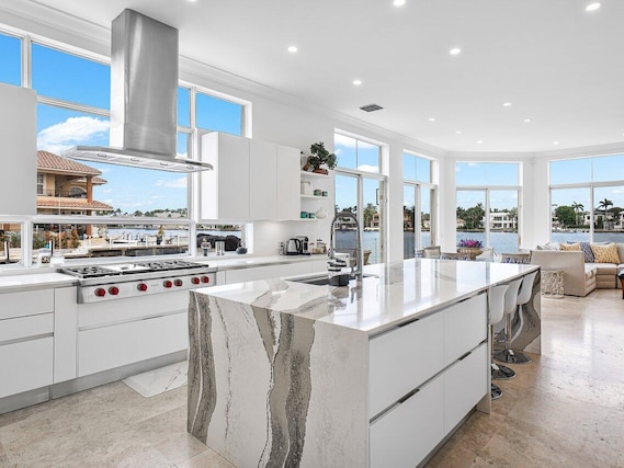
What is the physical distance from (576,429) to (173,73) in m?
4.13

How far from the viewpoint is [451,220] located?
9779mm

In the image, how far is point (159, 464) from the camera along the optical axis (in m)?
2.14

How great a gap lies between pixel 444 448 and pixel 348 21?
3.35 metres

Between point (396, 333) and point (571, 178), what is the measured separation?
9686mm

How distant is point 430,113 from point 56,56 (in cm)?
502

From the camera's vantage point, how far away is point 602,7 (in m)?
3.24

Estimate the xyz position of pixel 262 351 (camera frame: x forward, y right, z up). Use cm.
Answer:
(192, -24, -56)

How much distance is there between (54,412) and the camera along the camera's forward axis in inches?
108

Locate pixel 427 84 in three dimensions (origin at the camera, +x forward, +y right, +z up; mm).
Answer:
(5056, 1465, 1895)

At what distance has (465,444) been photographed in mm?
2294

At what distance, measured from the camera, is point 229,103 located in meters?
4.98

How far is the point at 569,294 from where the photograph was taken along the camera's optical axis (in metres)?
6.90

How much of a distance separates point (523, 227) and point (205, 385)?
9.55 m

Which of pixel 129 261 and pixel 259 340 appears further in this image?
pixel 129 261

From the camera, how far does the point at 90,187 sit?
3.80m

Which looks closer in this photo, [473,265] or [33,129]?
[33,129]

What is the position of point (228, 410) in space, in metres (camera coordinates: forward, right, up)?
(2.12, -0.44, -0.94)

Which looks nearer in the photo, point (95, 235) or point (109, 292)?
point (109, 292)

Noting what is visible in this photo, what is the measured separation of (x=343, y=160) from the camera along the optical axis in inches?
264

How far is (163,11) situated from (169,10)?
5 centimetres

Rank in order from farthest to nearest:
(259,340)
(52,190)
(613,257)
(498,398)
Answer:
(613,257), (52,190), (498,398), (259,340)

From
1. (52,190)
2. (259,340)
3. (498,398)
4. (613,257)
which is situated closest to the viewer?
(259,340)
